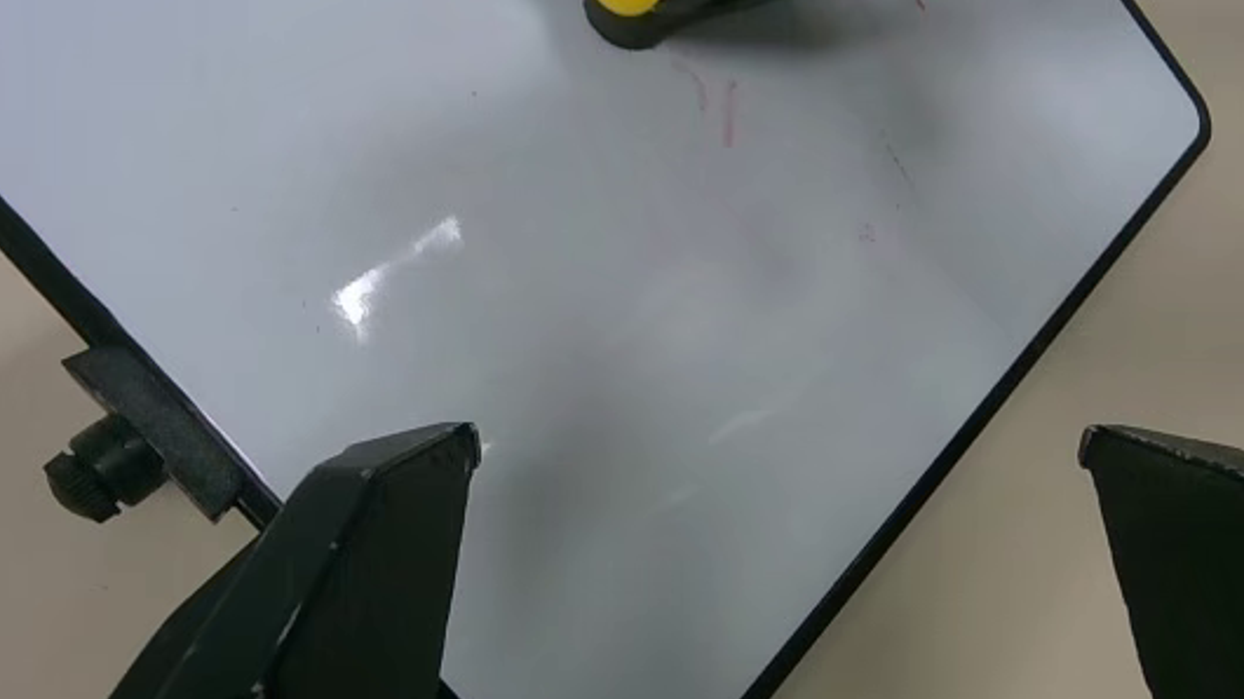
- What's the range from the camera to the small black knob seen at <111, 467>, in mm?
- 130 mm.
